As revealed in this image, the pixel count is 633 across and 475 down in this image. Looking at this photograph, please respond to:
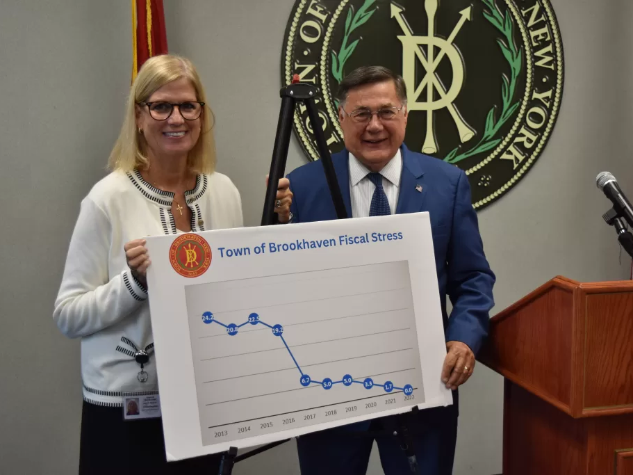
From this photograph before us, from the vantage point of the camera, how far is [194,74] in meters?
1.59

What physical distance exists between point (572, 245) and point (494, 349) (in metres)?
1.42

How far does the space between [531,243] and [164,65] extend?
1.96 meters

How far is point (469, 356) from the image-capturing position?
151cm

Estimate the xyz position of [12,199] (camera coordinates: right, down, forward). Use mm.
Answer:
(-1137, -143, 2255)

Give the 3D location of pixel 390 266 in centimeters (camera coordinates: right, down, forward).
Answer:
(18, 7, 145)

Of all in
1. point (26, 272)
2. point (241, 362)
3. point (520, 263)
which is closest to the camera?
point (241, 362)

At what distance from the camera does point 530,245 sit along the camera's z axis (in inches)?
111

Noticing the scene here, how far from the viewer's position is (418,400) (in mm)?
1437

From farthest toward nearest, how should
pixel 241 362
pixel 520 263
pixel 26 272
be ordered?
1. pixel 520 263
2. pixel 26 272
3. pixel 241 362

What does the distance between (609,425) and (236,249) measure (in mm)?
931

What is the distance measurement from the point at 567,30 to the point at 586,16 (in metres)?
0.11

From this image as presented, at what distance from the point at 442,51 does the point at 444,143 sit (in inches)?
15.5

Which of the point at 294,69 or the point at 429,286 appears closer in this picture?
the point at 429,286

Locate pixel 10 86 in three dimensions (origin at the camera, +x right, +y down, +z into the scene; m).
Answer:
(-1.12, -0.55, 2.20)

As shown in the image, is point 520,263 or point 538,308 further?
point 520,263

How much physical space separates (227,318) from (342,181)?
1.99 ft

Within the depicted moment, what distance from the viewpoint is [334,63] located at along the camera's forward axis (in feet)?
8.11

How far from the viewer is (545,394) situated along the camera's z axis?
4.63 feet

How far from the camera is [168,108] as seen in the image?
156 cm

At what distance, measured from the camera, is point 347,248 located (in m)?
1.42

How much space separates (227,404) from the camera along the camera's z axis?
1299 millimetres

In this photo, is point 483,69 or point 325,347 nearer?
point 325,347
